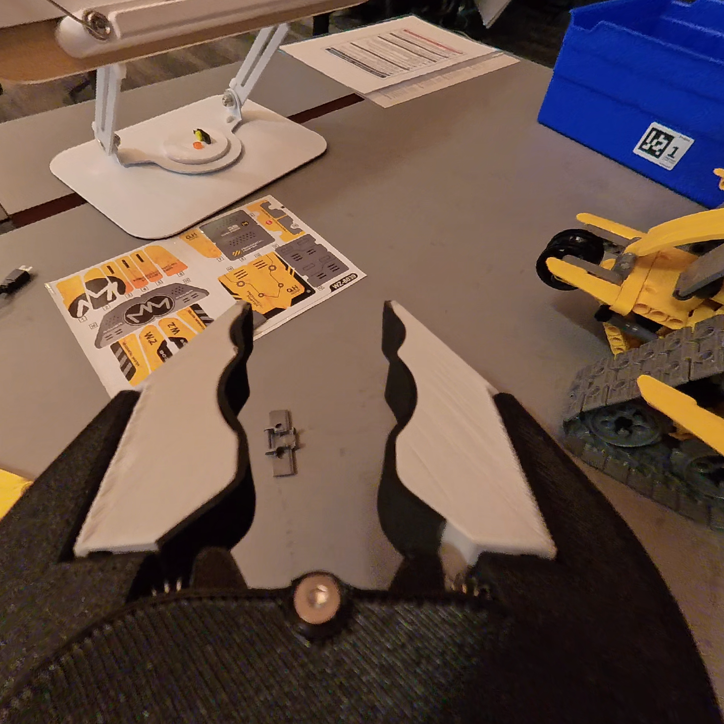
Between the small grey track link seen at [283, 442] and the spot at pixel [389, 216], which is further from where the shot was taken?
spot at pixel [389, 216]
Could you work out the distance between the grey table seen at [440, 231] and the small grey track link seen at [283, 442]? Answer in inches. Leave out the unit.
9.1
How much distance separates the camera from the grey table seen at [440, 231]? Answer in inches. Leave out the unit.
13.7
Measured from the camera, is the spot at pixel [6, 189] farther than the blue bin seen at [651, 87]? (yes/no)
no
